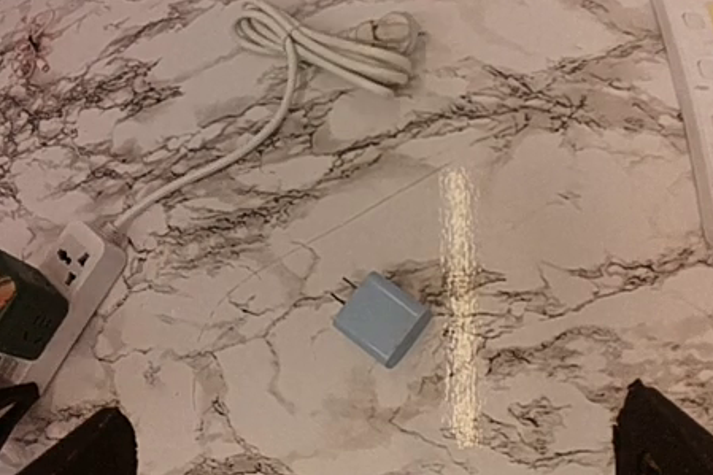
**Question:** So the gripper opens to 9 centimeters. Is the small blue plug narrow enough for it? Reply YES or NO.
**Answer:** YES

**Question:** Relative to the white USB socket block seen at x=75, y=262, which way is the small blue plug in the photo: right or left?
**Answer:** right

